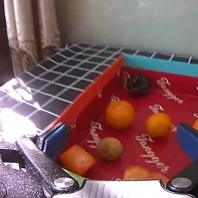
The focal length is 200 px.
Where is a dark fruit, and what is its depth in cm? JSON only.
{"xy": [138, 82], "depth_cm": 32.3}
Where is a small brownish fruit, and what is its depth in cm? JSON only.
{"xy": [110, 149], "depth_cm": 20.2}
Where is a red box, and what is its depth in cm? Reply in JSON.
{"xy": [94, 89], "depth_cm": 25.8}
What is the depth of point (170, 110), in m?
0.29
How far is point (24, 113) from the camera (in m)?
0.29
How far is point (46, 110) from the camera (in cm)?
29.7
